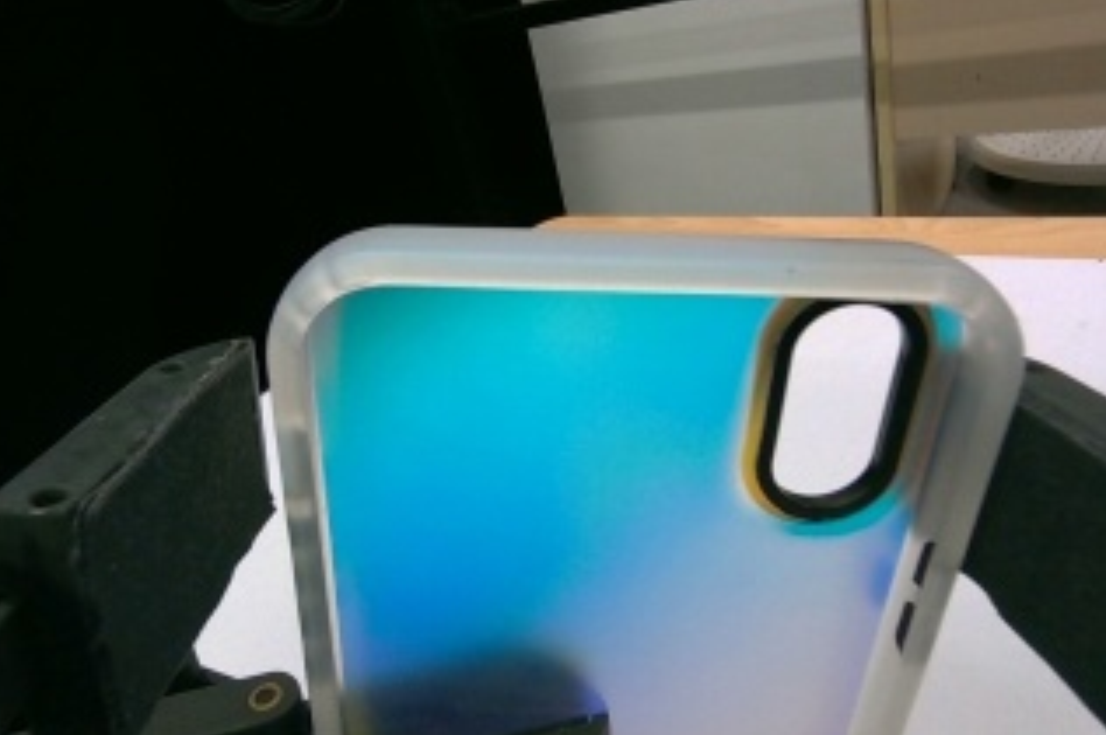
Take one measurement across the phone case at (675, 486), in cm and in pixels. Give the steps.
Real size: about 7.1 cm
Edges: (285, 486), (981, 486)
Size in pixels = 981 - 285 = 696 px
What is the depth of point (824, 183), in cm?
149.2
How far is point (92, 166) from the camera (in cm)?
118.2
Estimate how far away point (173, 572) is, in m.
0.077
